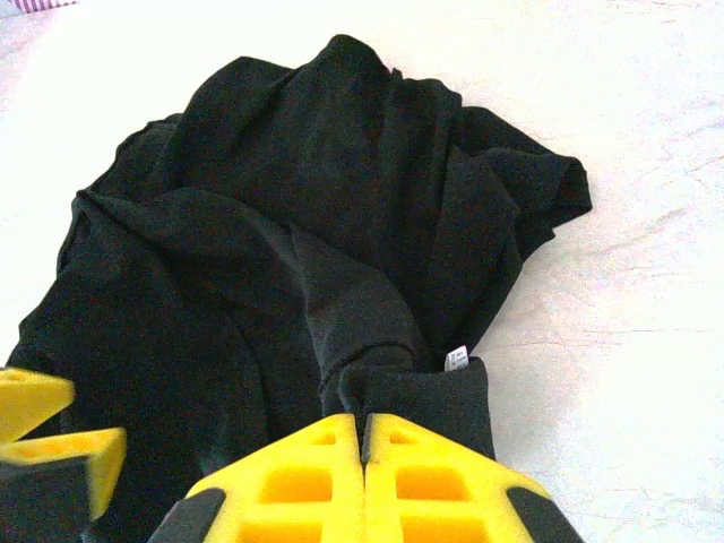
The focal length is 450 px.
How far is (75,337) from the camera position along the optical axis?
0.985 ft

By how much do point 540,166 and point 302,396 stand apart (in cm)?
20.3

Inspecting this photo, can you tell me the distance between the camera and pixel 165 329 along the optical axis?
30.3 centimetres

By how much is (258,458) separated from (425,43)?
1.126ft

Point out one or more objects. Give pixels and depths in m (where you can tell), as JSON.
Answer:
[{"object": "t-shirt", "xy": [318, 226], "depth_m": 0.299}, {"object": "small white label", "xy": [456, 358]}]

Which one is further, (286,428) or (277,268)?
(277,268)

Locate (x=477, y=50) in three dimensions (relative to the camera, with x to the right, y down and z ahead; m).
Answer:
(0.088, -0.162, 0.322)

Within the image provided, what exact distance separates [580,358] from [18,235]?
510 millimetres

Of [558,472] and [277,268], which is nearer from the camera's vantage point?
[558,472]

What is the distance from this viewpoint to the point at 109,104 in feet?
1.449

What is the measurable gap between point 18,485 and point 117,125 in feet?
1.171

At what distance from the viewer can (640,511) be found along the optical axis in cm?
22.8

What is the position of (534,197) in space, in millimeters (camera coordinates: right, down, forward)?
(109, -46, 270)

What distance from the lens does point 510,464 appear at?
253mm

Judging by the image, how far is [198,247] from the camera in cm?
30.8

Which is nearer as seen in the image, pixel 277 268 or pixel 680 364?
pixel 680 364

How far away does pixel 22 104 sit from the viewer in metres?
0.490

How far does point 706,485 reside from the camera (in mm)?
222
